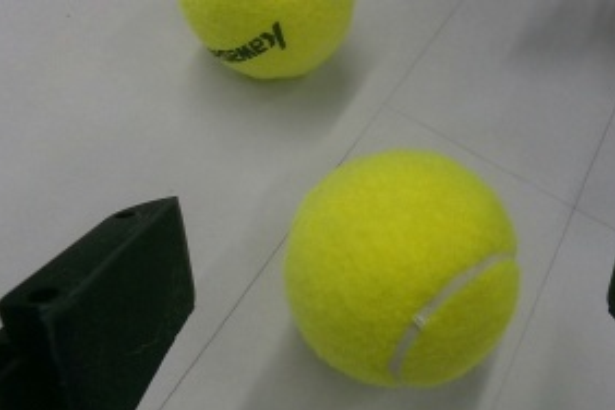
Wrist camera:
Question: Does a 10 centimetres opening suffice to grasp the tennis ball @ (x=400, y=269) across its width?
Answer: yes

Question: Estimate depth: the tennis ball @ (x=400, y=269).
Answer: approximately 10.8 centimetres

